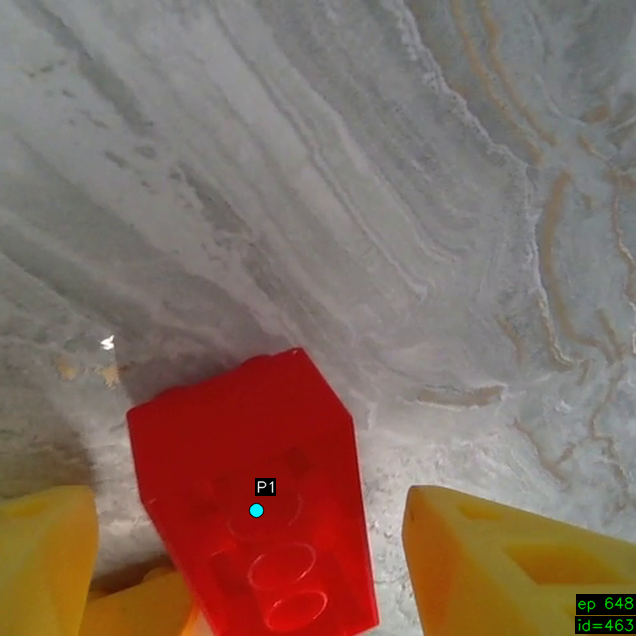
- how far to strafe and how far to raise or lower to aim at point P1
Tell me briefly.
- 0.0 inches right and 0.4 inches up to line up with point P1.
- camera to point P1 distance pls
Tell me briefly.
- 3.2 inches.
